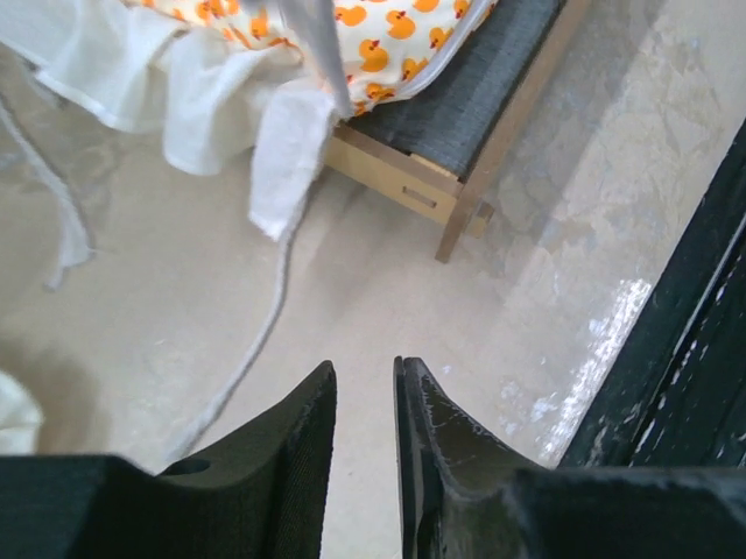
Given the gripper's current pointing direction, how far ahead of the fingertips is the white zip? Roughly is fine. 0.18 metres.
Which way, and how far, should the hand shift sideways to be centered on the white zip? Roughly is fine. 0.03 metres right.
